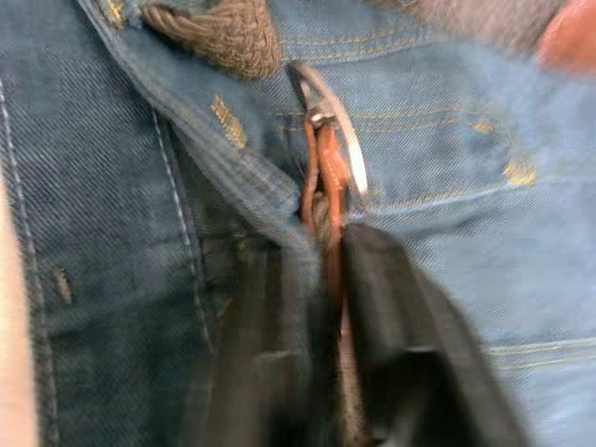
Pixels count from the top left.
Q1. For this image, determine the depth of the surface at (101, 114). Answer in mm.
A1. 100 mm

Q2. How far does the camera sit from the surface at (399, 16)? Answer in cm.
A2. 16.8 cm

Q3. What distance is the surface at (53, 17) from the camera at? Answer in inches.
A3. 4.0 in

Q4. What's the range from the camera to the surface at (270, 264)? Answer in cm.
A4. 7.4 cm

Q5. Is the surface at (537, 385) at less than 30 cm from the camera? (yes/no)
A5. yes

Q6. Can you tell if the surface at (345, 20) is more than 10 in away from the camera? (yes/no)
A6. no

